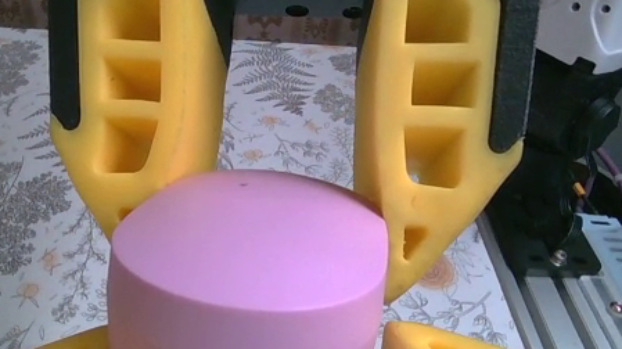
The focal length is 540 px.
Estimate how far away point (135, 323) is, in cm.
6.6
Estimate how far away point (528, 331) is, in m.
0.381
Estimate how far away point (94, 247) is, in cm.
42.2
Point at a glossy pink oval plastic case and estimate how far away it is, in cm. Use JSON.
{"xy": [247, 284], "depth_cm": 6.4}
